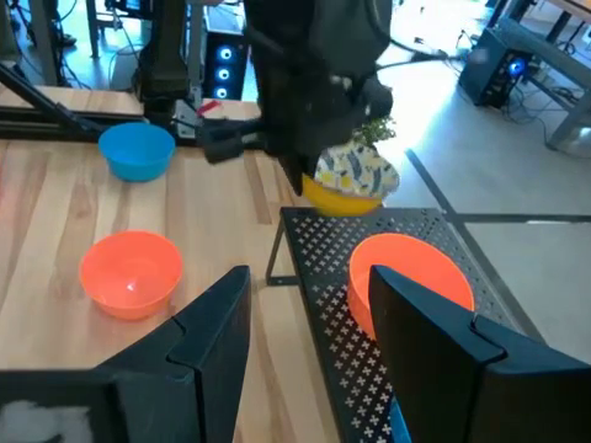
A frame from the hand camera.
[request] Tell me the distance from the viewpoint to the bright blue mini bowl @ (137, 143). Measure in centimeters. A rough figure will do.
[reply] Around 70 centimeters.
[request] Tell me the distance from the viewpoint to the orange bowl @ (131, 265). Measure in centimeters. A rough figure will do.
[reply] Around 53 centimeters.
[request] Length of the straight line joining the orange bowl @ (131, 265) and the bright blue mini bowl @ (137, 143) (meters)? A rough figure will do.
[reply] Around 0.26 meters.
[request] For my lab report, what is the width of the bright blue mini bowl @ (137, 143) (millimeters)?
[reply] Around 115 millimeters.
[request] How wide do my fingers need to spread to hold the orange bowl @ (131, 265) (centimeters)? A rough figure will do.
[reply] Around 11 centimeters.
